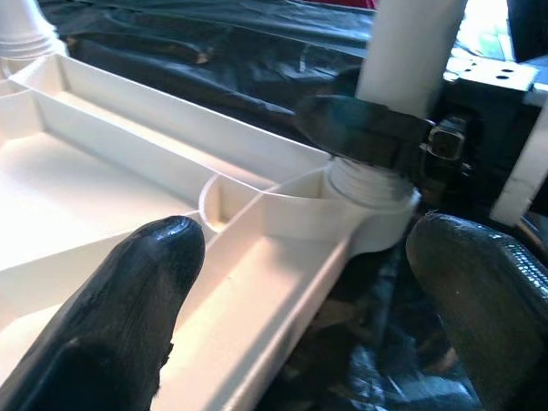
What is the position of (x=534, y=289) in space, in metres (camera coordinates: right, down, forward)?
(0.045, 0.014, 0.063)

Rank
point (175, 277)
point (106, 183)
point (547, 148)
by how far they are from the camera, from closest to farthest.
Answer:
1. point (175, 277)
2. point (547, 148)
3. point (106, 183)

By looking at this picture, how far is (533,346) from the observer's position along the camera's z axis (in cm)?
5.9

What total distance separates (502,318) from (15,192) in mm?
249

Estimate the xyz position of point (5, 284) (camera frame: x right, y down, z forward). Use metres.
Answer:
(-0.106, 0.031, 0.147)

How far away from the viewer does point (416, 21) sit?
14.6 cm

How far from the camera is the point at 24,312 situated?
15.3cm

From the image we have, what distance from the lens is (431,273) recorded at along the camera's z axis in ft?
0.298

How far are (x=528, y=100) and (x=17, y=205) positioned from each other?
253 millimetres

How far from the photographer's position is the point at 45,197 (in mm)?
218

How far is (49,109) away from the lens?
0.253 meters

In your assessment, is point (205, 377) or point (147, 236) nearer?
point (147, 236)

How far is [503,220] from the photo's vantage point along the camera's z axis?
0.486 feet

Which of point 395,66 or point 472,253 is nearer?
point 472,253

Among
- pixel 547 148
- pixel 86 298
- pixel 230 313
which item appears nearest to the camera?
pixel 86 298

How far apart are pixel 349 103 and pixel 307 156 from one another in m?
0.062

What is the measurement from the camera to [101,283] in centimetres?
6.5

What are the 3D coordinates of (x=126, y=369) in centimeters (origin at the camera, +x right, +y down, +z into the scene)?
(-2.5, 2.8, 6.3)

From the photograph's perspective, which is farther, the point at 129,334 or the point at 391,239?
the point at 391,239

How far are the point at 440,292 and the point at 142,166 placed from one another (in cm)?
19.5

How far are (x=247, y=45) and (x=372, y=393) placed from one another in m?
0.348

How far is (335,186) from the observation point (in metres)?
0.193
